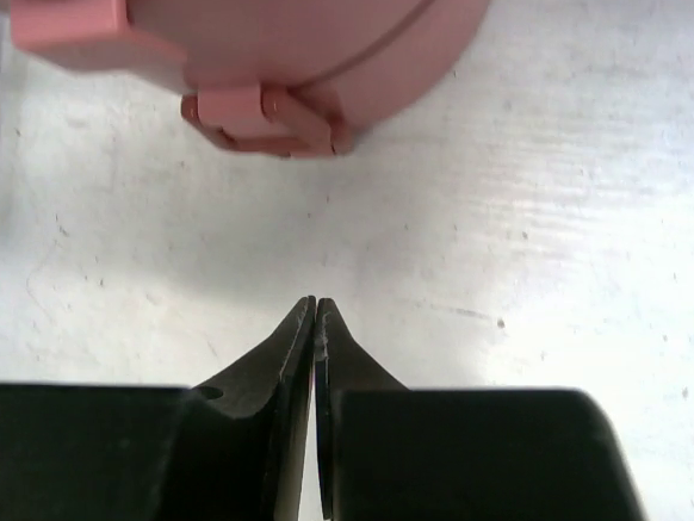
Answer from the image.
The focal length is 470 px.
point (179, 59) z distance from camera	9.2 cm
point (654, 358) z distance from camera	17.0 cm
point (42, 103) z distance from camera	22.7 cm
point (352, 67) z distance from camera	13.0 cm
